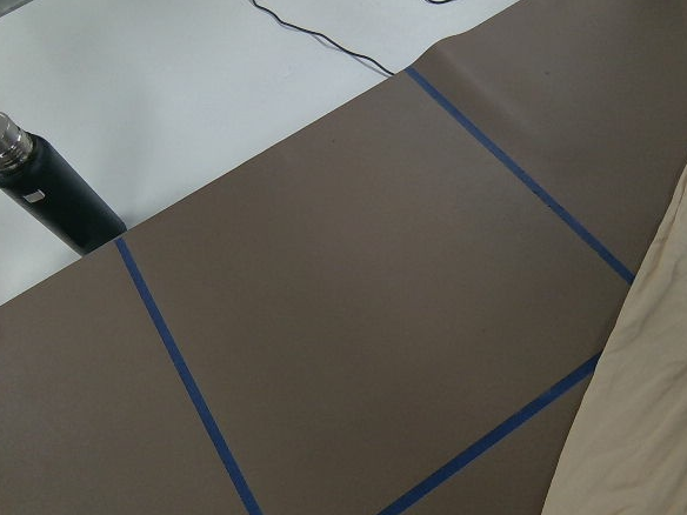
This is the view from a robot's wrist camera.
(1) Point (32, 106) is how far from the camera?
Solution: It's about 88.9 cm away.
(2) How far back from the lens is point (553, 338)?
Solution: It's about 50.0 cm away.
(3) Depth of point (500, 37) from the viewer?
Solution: It's 68.2 cm away.
